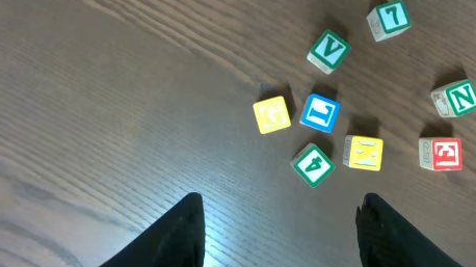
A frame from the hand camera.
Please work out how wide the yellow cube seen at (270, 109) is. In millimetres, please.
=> I'd say 30 millimetres.
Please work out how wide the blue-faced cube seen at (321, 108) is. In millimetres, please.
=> I'd say 32 millimetres.
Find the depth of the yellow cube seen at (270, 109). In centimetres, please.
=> Roughly 32.2 centimetres.
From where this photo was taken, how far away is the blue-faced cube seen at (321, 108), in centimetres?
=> Roughly 32.3 centimetres from the viewpoint.
